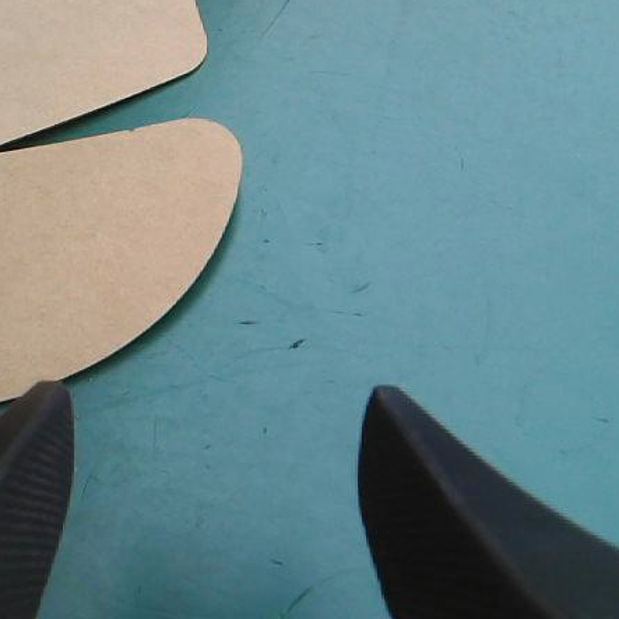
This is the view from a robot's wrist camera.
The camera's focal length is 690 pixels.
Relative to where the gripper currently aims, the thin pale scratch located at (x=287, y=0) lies 3.4 centimeters right and 6.8 centimeters up.
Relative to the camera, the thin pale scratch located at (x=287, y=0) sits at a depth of 32.2 centimeters.
